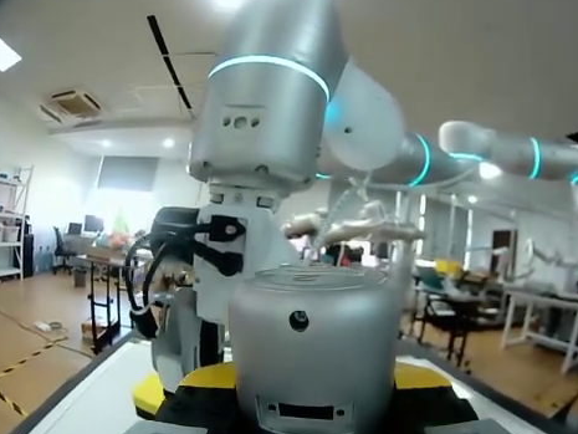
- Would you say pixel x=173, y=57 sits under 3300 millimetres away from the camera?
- Yes.
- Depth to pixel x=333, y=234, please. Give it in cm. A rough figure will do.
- Roughly 149 centimetres from the viewpoint.
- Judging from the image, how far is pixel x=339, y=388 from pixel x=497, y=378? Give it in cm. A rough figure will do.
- roughly 272 centimetres
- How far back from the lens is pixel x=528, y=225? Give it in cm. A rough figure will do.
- Looks like 402 centimetres.
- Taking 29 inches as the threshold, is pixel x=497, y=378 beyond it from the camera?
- Yes.
